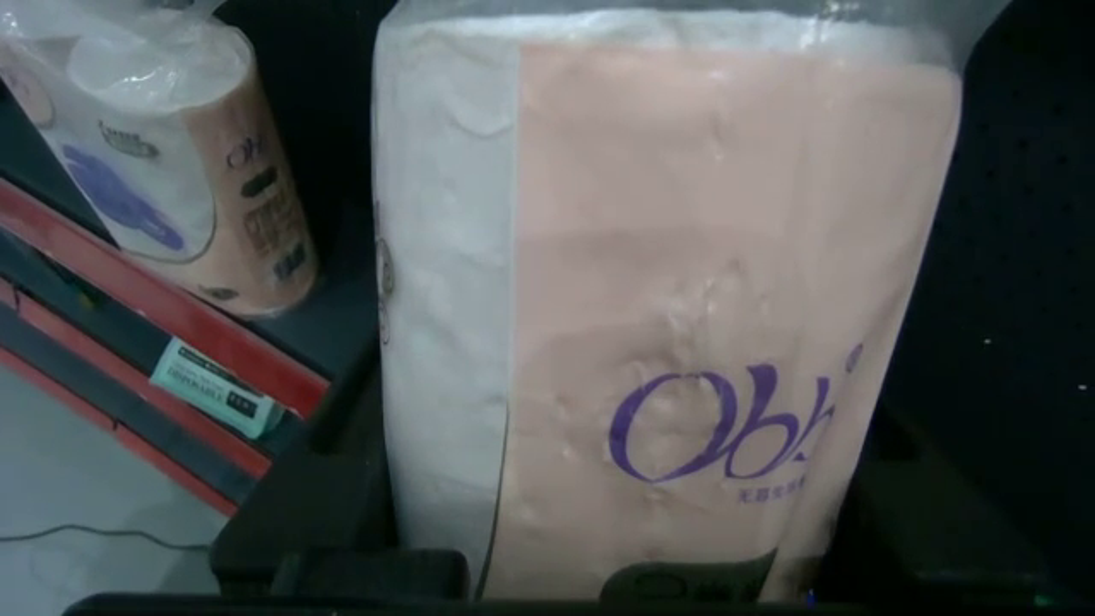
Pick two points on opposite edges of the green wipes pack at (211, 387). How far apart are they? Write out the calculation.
Real span: about 17.2 cm
Edges: (162, 359), (274, 424)
Span in pixels = sqrt((274 - 162)^2 + (424 - 359)^2) = 129 px
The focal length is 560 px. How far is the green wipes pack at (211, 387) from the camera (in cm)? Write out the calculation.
Distance = focal length * real span / span in pixels = 560 * 17.2 / 129 = 74.7 cm
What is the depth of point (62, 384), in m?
1.119
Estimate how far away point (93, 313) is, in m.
0.805
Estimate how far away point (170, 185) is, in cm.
29.3
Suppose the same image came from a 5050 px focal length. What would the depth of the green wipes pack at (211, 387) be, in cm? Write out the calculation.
Distance = focal length * real span / span in pixels = 5050 * 17.2 / 129 = 673.3 cm
